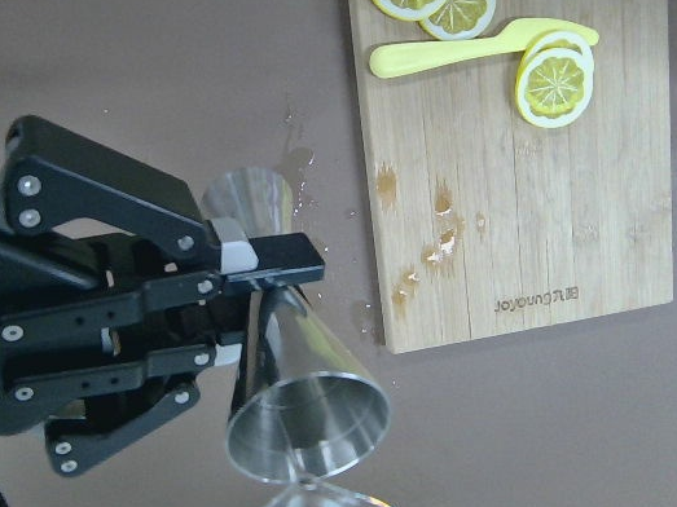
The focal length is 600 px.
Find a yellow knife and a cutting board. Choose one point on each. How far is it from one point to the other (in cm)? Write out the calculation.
Yellow knife: at (405, 58), depth: about 41.5 cm
Cutting board: at (515, 226), depth: about 45.6 cm
Offset across the image: about 15.0 cm
Depth offset = 45.6 - 41.5 = 4.1 cm
Straight-line distance = sqrt(offset across the image^2 + depth offset^2) = sqrt(15.0^2 + 4.1^2) = 15.6 cm
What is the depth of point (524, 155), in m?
0.447
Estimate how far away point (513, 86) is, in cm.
43.6
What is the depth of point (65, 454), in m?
0.209
